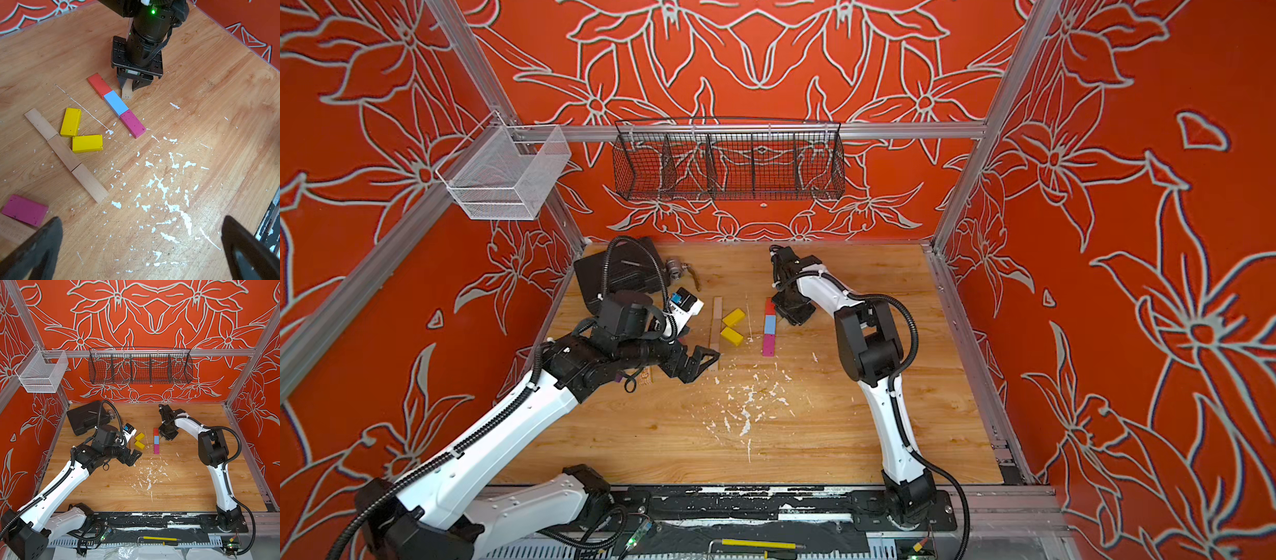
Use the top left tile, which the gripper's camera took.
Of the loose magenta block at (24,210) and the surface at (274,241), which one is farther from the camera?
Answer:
the surface at (274,241)
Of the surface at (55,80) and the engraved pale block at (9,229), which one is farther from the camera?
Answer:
the surface at (55,80)
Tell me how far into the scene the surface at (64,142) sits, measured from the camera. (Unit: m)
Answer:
0.313 m
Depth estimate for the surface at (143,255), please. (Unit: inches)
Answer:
10.9 in
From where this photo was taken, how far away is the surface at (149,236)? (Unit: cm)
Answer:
28.8 cm
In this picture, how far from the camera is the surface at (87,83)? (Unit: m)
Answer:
0.384 m
